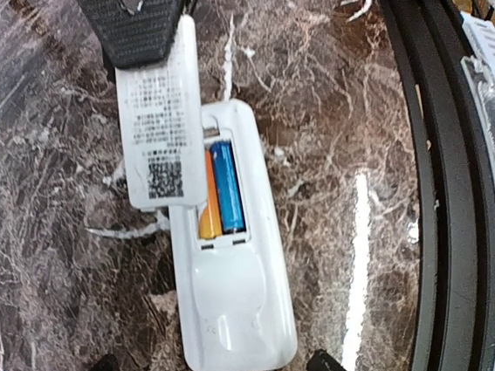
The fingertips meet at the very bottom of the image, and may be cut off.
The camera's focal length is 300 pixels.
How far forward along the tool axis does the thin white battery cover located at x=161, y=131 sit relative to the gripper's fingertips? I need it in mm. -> about 21 millimeters
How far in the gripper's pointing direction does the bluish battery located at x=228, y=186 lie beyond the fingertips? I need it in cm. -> about 6.4 centimeters
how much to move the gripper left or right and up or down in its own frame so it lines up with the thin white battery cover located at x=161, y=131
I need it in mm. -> left by 15 millimeters, then up by 74 millimeters
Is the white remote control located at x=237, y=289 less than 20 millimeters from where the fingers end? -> no
